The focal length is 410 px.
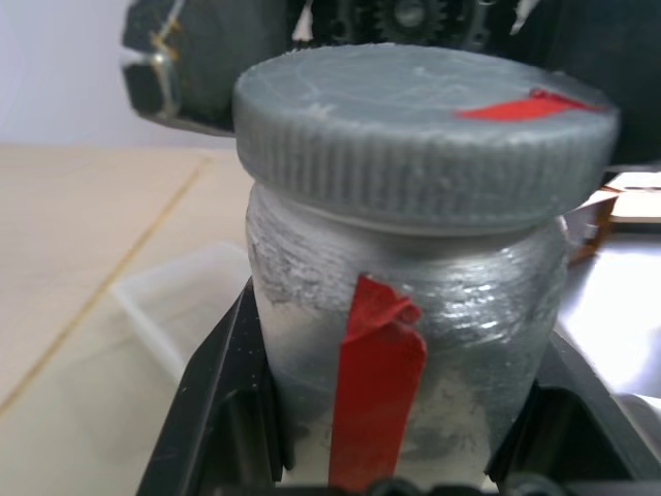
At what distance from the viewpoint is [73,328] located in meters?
0.30

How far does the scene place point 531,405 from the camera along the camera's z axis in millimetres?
62

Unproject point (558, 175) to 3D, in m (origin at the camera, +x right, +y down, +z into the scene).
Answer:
(0.027, -0.009, 0.049)

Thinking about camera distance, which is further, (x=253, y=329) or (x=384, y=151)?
(x=253, y=329)

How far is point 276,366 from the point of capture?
0.06 m

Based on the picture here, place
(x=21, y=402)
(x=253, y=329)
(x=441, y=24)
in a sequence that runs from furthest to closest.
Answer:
1. (x=21, y=402)
2. (x=441, y=24)
3. (x=253, y=329)

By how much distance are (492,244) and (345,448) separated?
0.118 ft

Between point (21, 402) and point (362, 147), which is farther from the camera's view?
point (21, 402)

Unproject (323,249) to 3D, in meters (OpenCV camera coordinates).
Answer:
(-0.001, 0.000, 0.054)

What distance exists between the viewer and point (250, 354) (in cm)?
6.4

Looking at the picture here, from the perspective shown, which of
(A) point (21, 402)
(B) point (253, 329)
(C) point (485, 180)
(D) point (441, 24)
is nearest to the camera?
(C) point (485, 180)

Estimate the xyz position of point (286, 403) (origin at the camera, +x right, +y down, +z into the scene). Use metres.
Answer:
(-0.007, 0.024, 0.062)

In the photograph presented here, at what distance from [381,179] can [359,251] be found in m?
0.01

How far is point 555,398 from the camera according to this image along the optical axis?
60 mm

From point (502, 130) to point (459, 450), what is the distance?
0.05 meters

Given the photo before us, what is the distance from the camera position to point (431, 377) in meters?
0.05

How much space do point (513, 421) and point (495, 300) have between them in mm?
23

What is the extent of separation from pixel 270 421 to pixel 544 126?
5.6 cm

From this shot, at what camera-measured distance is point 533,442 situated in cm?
6.4

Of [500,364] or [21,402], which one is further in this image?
[21,402]

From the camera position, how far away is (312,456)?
2.56 inches

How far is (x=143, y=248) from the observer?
404 mm

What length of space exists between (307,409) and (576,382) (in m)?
0.04
